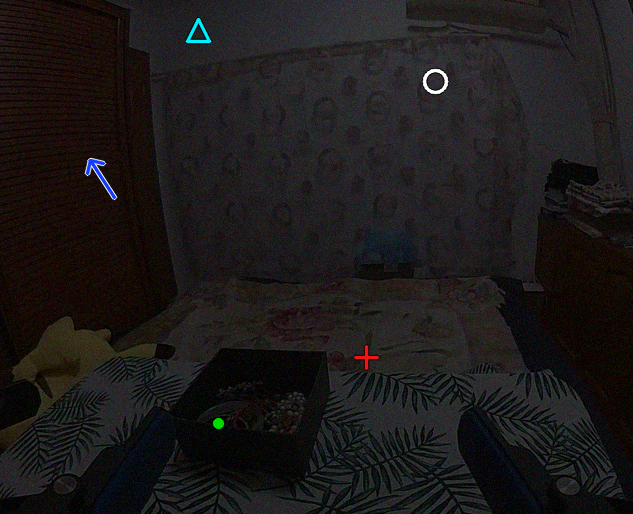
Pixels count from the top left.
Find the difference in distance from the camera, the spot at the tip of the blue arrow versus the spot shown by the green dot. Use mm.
756

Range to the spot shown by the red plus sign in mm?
969

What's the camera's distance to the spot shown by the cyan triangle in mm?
2046

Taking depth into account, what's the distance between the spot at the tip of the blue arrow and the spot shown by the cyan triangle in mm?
1597

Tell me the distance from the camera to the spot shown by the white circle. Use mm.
1853

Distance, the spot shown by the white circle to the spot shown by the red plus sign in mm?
1731

